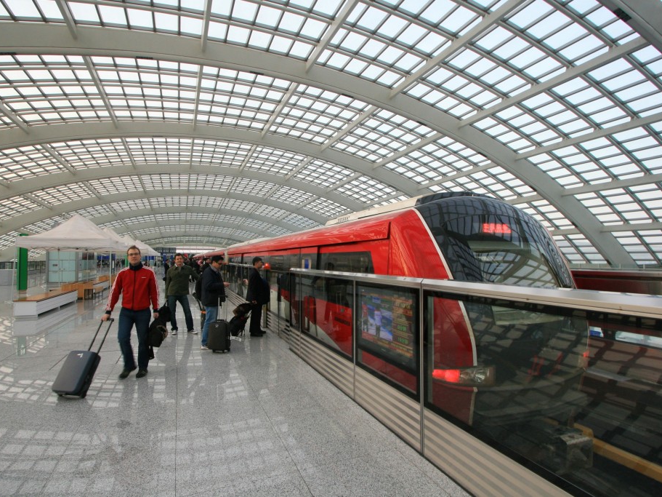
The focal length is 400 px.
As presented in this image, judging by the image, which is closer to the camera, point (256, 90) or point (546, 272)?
point (546, 272)

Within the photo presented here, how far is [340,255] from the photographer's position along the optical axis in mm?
7140

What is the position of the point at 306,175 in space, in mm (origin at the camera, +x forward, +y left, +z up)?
(42177, 2671, 7722)

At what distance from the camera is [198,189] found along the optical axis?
5057cm

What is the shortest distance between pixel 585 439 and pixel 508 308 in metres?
0.80

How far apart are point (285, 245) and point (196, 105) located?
19.9 metres

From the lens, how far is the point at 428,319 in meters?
3.20

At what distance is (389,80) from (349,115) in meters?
5.11

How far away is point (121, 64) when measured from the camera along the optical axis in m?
21.6

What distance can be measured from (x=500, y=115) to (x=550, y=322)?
26077mm

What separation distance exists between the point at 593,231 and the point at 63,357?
36.5 m

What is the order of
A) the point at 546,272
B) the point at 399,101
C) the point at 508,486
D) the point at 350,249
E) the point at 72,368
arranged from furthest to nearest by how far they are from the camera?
the point at 399,101, the point at 350,249, the point at 546,272, the point at 72,368, the point at 508,486

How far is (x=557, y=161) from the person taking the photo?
2825 centimetres

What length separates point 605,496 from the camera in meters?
2.03

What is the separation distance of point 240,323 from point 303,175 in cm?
3562

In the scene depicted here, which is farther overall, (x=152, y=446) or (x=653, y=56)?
(x=653, y=56)

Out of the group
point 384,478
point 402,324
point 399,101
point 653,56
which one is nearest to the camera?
point 384,478

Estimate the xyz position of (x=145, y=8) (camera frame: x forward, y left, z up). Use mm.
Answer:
(17335, 8231, 10635)

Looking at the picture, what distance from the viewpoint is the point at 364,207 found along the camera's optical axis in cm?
4671

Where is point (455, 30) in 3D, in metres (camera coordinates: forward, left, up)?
(18.66, -5.73, 10.06)

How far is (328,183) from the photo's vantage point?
143 feet

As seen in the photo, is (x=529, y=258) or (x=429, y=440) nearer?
(x=429, y=440)

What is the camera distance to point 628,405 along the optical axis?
7.48ft
